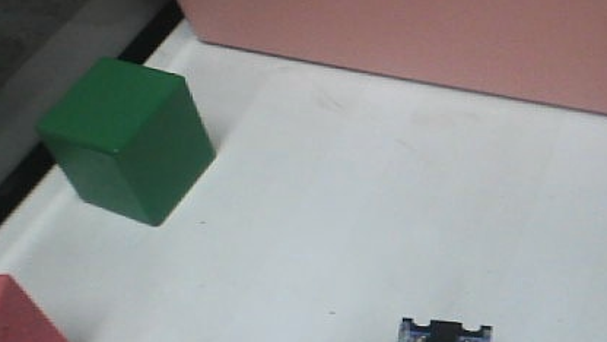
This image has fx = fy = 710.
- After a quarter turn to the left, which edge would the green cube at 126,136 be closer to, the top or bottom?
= bottom
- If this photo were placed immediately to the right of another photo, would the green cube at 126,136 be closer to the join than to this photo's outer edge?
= yes
